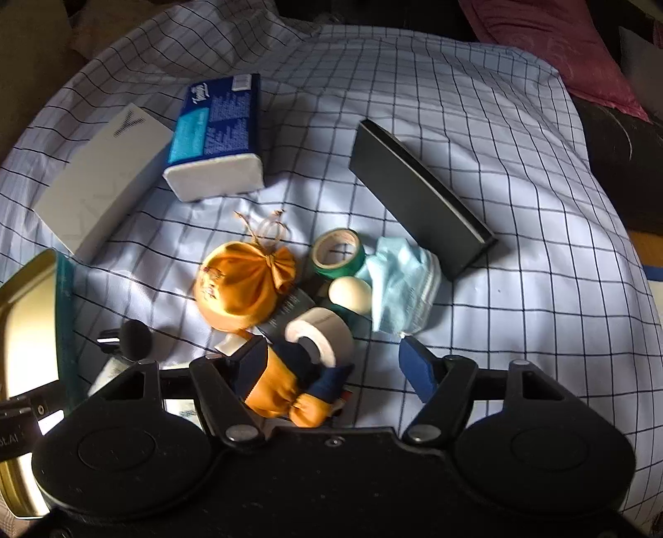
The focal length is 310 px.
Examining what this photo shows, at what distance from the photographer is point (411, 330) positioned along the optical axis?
0.23 metres

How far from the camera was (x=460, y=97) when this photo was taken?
40.0cm

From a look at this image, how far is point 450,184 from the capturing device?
311 millimetres

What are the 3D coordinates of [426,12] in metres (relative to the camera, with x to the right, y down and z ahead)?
(0.304, -0.856, 0.724)

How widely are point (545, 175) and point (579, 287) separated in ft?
0.51

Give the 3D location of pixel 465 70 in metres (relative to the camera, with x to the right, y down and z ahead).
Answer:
(0.253, -0.385, 0.467)

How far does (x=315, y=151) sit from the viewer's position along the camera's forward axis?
337mm

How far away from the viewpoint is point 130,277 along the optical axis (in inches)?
10.32

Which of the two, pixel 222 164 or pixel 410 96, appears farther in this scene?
pixel 410 96

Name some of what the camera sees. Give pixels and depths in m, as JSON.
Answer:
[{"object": "flat black case", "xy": [419, 199], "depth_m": 0.256}, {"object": "white tape roll", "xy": [321, 335], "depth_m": 0.213}, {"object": "pale blue face mask", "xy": [402, 282], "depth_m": 0.236}, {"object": "orange satin pouch", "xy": [236, 290], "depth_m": 0.231}, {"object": "green tape roll", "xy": [337, 250], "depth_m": 0.293}]

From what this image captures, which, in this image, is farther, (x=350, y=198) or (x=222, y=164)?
(x=350, y=198)

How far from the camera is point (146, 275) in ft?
0.88

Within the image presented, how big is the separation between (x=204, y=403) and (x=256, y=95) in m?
0.34

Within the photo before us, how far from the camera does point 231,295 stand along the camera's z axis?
0.750 ft

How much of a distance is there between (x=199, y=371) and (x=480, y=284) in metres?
0.25

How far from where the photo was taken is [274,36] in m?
0.58

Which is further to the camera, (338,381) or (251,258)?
(251,258)

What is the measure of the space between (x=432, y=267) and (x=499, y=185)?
5.83 inches
